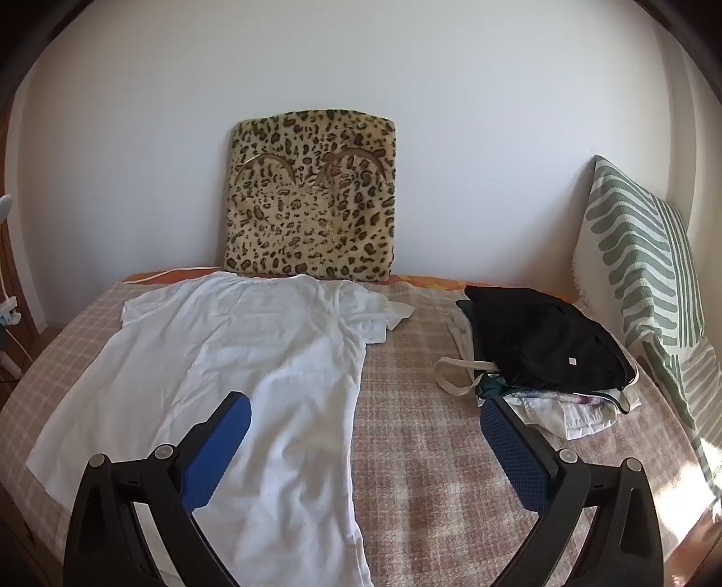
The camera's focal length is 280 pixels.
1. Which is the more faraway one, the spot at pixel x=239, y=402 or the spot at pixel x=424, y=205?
The spot at pixel x=424, y=205.
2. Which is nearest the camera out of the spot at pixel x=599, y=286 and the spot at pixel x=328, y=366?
Closer: the spot at pixel x=328, y=366
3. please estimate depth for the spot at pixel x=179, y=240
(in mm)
Roughly 614mm from the viewpoint.
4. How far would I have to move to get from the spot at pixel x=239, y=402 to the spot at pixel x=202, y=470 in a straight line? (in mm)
My estimate is 35mm.
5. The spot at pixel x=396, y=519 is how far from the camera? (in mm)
Depth: 174mm.
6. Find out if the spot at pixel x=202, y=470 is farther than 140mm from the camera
Nope.
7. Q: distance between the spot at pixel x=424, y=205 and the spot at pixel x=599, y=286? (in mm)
I get 516mm.
